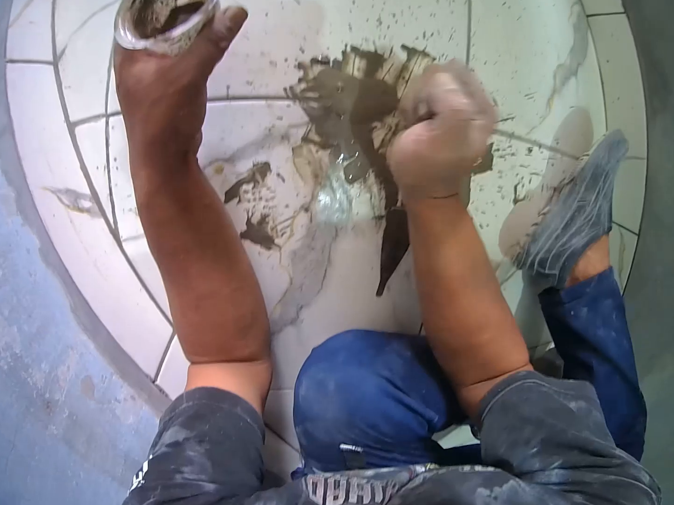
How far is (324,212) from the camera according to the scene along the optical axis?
304 mm

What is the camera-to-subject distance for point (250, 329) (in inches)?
10.41

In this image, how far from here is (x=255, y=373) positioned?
0.880ft

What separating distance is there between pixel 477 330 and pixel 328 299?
0.183 m

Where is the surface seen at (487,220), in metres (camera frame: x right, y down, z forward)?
(0.199, -0.043, 0.344)

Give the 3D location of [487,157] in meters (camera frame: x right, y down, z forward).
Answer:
(0.185, -0.118, 0.308)

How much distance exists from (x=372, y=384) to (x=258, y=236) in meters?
0.193

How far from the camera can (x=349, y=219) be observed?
1.026 ft

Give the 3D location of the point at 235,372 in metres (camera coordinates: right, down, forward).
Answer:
(-0.101, 0.118, 0.254)

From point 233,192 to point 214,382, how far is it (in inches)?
7.41

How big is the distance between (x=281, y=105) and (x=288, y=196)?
9.4cm

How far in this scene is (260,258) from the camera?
0.315 meters

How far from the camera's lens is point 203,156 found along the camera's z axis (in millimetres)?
257

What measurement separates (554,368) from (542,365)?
0.102 ft

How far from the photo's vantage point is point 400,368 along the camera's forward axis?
0.286 meters

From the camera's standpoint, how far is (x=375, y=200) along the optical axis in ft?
1.012

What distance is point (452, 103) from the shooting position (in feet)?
0.458
